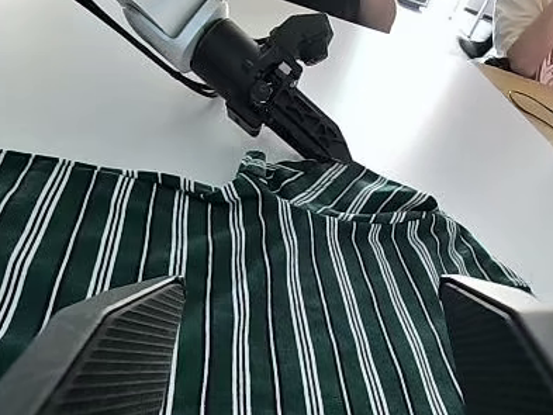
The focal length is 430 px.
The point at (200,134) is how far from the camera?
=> 36.5 centimetres
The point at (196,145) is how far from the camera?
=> 35.1 centimetres
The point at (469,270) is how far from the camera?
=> 31.1 centimetres
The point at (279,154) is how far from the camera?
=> 37.1 centimetres
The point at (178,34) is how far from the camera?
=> 33.5 centimetres
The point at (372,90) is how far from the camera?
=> 55.4 centimetres
